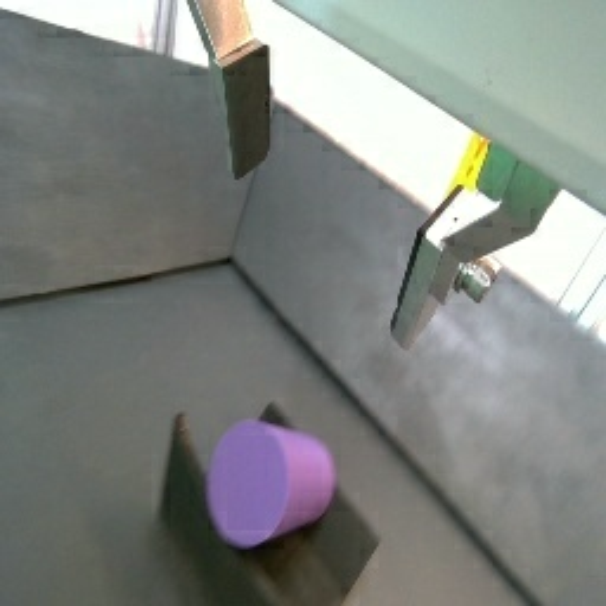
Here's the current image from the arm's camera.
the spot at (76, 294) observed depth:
37.8 cm
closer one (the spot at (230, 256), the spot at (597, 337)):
the spot at (597, 337)
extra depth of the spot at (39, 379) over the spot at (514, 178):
21.5 cm
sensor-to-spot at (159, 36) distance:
87.9 cm
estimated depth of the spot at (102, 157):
40.0 cm
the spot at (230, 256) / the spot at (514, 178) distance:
46.0 cm
